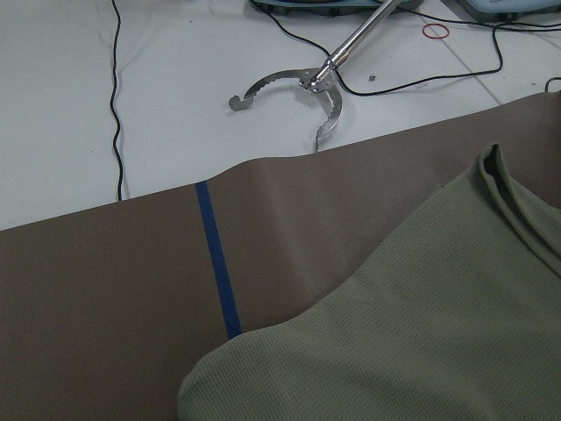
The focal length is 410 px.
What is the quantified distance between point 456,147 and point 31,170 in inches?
19.55

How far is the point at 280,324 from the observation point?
0.919ft

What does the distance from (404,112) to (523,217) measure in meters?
0.269

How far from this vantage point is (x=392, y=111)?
552 mm

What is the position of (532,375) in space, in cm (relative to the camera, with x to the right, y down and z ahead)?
(15.9, 10.3, 25.6)

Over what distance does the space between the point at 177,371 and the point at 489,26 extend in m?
0.689

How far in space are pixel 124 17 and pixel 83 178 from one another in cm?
36.7

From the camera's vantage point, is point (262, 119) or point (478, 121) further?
point (262, 119)

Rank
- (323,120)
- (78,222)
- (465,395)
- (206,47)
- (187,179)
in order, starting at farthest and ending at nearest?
(206,47)
(323,120)
(187,179)
(78,222)
(465,395)

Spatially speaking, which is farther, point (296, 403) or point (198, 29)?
point (198, 29)

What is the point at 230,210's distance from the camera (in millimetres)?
338

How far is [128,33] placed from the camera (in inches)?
26.95

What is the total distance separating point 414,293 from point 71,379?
0.240 metres

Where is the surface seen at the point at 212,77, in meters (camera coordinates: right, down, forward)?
(-0.102, -0.202, 0.609)

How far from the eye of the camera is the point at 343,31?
663mm

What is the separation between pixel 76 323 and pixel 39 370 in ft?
0.120

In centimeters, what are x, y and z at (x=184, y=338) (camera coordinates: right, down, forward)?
(-6.6, 8.7, 28.0)

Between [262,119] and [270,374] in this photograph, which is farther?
[262,119]

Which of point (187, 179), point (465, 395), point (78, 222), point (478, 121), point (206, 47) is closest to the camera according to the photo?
point (465, 395)

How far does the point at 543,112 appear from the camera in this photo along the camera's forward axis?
388mm

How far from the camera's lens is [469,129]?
1.251 ft

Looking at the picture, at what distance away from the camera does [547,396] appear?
248mm

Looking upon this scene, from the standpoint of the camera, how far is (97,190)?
49.1 centimetres
